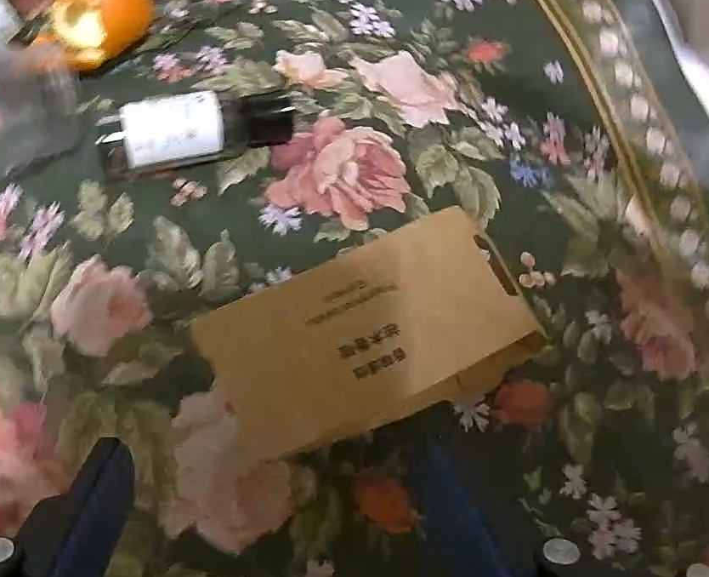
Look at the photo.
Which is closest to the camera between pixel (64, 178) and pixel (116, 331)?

Pixel (116, 331).

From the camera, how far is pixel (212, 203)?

Approximately 19.3 cm.

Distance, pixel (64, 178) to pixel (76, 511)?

Approximately 15.5 cm.

